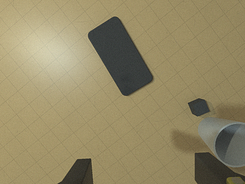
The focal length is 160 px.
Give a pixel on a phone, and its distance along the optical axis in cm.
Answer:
[120, 56], 31.4 cm

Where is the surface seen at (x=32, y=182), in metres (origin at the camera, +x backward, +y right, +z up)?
(-0.349, -0.200, -0.199)

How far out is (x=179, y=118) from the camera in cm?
33.1

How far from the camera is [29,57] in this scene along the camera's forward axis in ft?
1.07

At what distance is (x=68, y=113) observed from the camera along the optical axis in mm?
334

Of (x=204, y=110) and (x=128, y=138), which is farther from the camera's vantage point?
(x=128, y=138)

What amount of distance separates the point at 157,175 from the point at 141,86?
197 mm

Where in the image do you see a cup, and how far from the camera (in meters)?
(225, 140), 0.312 meters

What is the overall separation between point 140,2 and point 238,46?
0.21m

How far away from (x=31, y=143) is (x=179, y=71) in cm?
35.0

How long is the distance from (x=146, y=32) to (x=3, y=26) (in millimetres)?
290

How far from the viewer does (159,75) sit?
1.064 feet

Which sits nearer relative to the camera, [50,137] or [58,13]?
[58,13]

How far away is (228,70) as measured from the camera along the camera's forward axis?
321 millimetres

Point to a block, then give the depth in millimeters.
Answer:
[198, 107], 303 millimeters

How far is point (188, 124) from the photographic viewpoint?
332mm

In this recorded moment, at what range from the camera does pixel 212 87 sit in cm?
32.4

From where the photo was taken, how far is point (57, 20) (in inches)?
12.56

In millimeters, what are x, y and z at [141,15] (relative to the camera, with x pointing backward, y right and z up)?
(-315, 39, 152)
